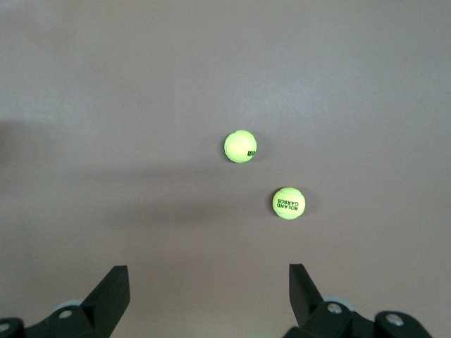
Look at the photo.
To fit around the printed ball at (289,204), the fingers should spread 7 cm.
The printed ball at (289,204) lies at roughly 56 cm from the camera.
